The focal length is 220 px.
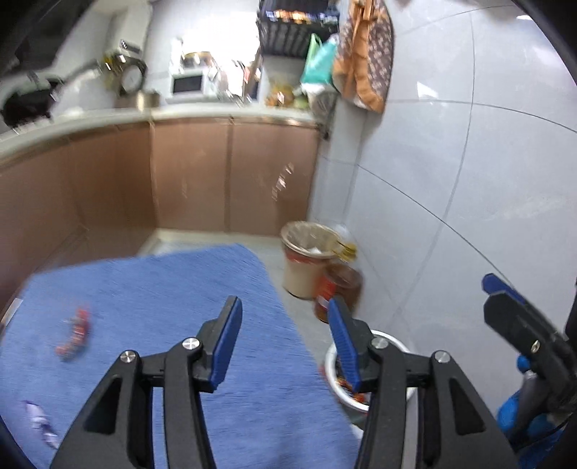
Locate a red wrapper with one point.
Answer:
[74,333]

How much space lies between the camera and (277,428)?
181mm

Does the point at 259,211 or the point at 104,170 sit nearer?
the point at 104,170

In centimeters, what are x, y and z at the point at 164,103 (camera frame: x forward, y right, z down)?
(123.9, -90.9, -104.8)

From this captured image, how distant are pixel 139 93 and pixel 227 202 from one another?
870 millimetres

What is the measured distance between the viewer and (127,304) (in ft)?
0.951

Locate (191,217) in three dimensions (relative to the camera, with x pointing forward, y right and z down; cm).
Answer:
(119.3, -54.5, -14.8)

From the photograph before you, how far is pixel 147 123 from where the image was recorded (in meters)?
0.856

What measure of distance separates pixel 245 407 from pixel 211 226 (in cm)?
114.2

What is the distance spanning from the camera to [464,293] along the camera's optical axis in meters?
0.350

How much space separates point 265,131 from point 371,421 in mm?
1129

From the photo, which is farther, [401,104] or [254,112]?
[254,112]

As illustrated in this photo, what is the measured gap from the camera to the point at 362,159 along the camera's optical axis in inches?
34.41

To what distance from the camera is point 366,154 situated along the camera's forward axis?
84.1 cm

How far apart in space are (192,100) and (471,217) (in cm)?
171.0

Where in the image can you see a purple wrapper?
(39,424)

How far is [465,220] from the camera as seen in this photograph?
35.9 centimetres

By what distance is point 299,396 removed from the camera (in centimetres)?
22.0

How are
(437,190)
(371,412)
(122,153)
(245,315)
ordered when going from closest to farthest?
(371,412)
(245,315)
(437,190)
(122,153)
